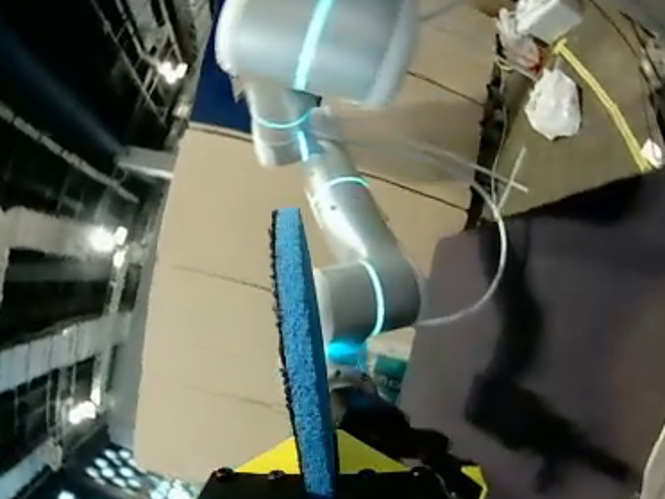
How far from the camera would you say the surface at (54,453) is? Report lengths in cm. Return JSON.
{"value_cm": 586.7}
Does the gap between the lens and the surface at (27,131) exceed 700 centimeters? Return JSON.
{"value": false}
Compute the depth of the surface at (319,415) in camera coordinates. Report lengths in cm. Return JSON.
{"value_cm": 7.8}
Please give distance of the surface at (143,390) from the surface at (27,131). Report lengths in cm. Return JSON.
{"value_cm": 499.5}
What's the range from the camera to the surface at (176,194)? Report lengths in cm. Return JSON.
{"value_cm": 204.8}
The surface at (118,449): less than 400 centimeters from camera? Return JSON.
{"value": false}
